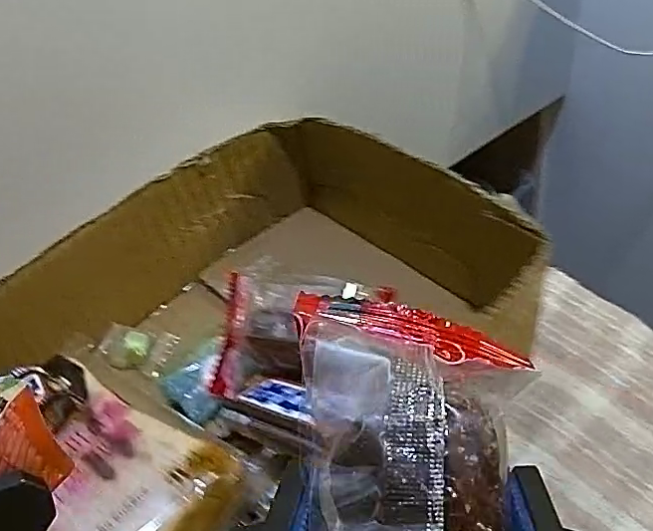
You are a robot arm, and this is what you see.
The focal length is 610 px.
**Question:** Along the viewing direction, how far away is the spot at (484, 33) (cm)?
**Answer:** It's about 53.1 centimeters away.

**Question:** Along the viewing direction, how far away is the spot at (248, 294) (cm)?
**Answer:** It's about 26.1 centimeters away.

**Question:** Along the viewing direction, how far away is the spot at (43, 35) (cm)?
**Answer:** It's about 28.8 centimeters away.

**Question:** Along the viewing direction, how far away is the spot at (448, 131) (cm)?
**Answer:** It's about 56.9 centimeters away.

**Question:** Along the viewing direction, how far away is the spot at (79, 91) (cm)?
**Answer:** It's about 32.0 centimeters away.

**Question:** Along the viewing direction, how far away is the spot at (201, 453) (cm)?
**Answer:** It's about 20.2 centimeters away.

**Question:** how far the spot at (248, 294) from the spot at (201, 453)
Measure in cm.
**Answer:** Estimated: 7.9 centimeters.

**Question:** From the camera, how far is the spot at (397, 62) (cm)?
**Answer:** Close to 47.9 centimeters.

